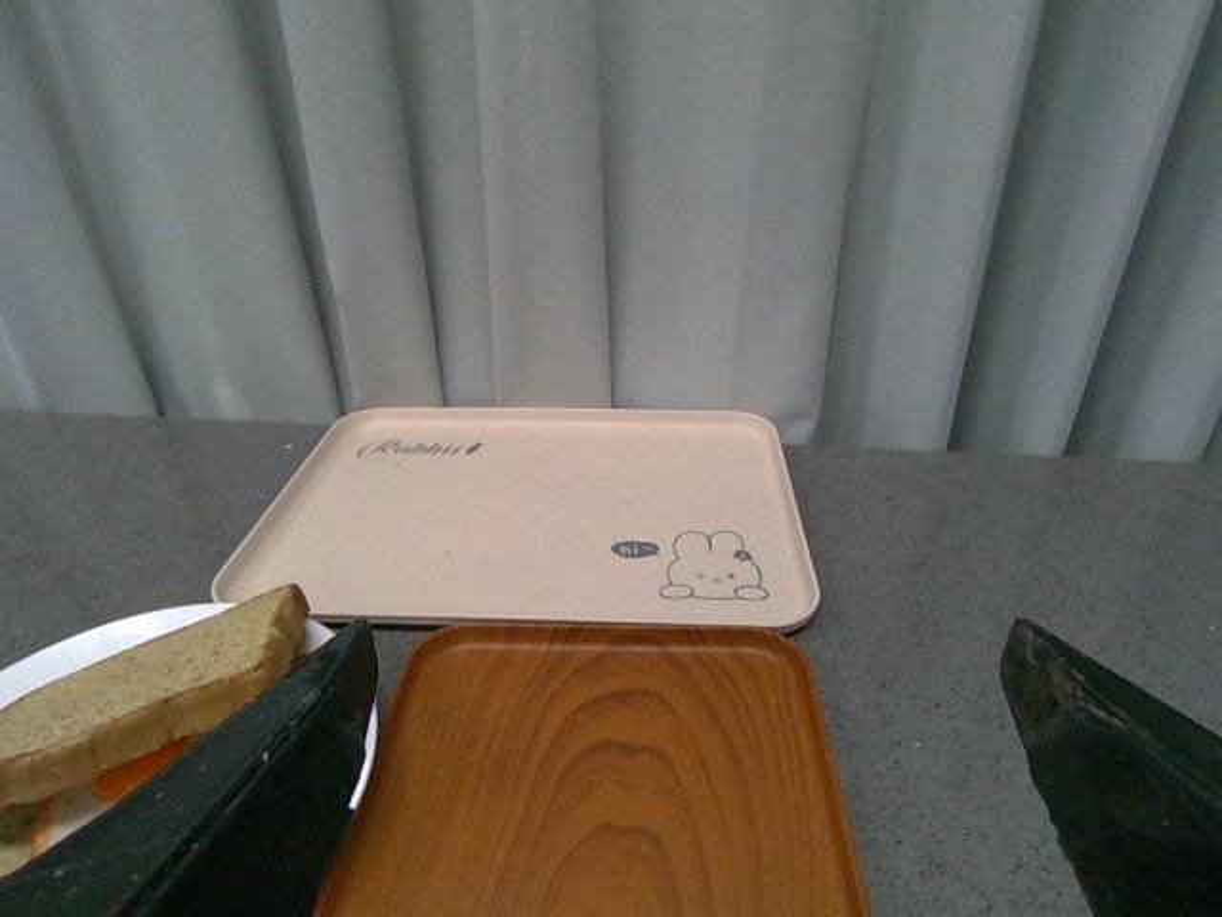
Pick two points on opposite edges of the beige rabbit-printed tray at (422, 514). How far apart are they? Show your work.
Actual size ≈ 37.9 cm
Opposite edges: (265, 512), (798, 521)
Size in the image = sqrt((798 - 265)^2 + (521 - 512)^2) = 533 px
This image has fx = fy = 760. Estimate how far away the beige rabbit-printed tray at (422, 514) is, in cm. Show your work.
Distance from the camera = focal length * actual size / size in the image = 760 * 37.9 / 533 = 54.0 cm
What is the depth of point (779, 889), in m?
0.318
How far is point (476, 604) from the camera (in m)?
0.472
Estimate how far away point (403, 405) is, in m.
0.664
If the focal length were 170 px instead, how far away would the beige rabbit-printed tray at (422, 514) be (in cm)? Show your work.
Distance from the camera = focal length * actual size / size in the image = 170 * 37.9 / 533 = 12.1 cm
